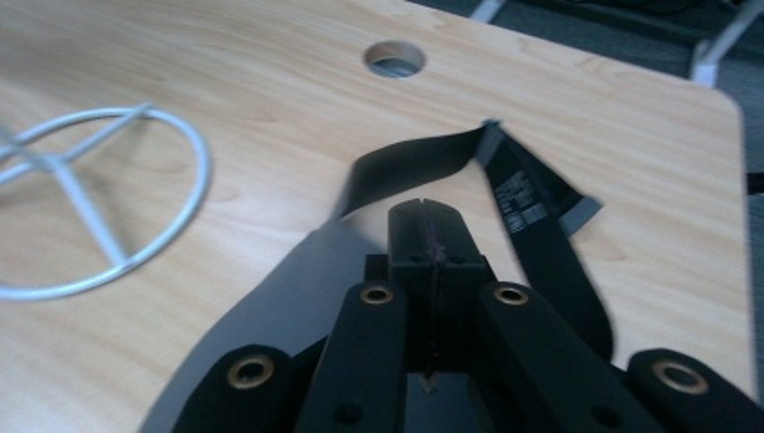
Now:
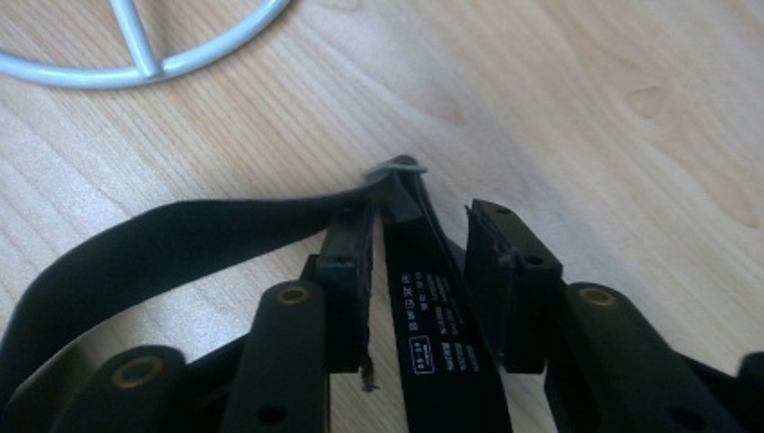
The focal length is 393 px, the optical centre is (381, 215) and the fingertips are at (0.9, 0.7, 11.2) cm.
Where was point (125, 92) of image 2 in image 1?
[109, 284]
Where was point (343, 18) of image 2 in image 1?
[230, 202]
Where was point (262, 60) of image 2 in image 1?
[190, 237]
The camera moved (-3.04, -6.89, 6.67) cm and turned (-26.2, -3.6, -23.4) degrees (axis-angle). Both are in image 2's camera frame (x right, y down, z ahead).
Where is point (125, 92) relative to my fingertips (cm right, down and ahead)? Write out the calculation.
Same point in image 1: (109, 284)
Lens distortion: small
Without the rotation = (109, 284) rotated by (26.2, 3.6, 23.4) degrees = (154, -11)
Parallax in y = -11 - 92 = -103 px
Pixels from centre = -11 - 215 = -226 px
Depth = (focal length * move down - pixels from centre * move ahead) / parallax = (393 * (-6.89) - (-226) * 6.67) / (-103) = (-2707.77 - (-1507.42)) / (-103) = -1200.35 / (-103) = 11.7 cm
Right of the camera = (x - centre x) * depth / focal length = (125 - 381) * 11.7 / 393 = -7.6 cm
Down from the camera = (y - centre y) * depth / focal length = (92 - 215) * 11.7 / 393 = -3.7 cm
Offset = (right, down, depth) - fingertips = (-7.6, -3.7, 11.7) - (0.9, 0.7, 11.2) = (-8.5, -4.4, 0.5) cm
Between the fingers? no
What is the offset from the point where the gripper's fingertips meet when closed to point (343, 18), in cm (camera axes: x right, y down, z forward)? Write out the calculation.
Same point in image 1: (230, 202)
Lens distortion: small
Without the rotation = (230, 202) rotated by (26.2, 3.6, 23.4) degrees = (295, -54)
Parallax in y = -54 - 18 = -72 px
Pixels from centre = -54 - 215 = -269 px
Depth = (focal length * move down - pixels from centre * move ahead) / parallax = (393 * (-6.89) - (-269) * 6.67) / (-72) = (-2707.77 - (-1794.23)) / (-72) = -913.54 / (-72) = 12.7 cm
Right of the camera = (x - centre x) * depth / focal length = (343 - 381) * 12.7 / 393 = -1.2 cm
Down from the camera = (y - centre y) * depth / focal length = (18 - 215) * 12.7 / 393 = -6.4 cm
Offset = (right, down, depth) - fingertips = (-1.2, -6.4, 12.7) - (0.9, 0.7, 11.2) = (-2.1, -7.1, 1.5) cm
Between the fingers? no
